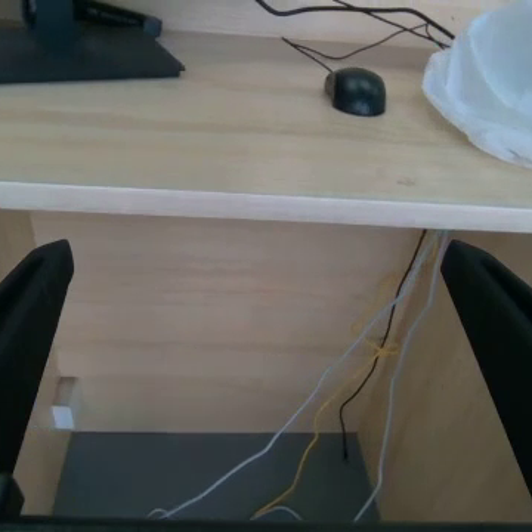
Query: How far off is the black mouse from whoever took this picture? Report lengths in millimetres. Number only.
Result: 449
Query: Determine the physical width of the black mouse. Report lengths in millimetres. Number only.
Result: 54
